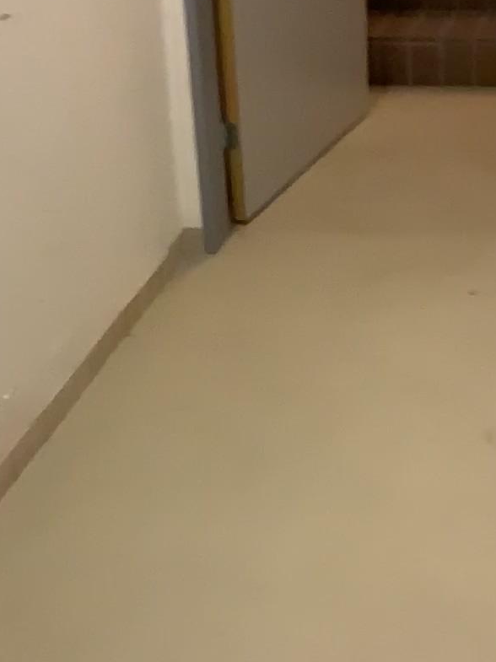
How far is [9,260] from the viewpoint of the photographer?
2526 mm

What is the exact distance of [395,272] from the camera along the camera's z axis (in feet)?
10.6

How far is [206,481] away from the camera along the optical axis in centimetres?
250

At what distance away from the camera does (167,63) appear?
127 inches

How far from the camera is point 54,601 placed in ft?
7.32

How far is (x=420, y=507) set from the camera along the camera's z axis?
2.39 meters

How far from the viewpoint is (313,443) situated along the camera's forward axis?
2595 millimetres

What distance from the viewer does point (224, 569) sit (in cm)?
227

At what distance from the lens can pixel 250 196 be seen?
3.62 metres
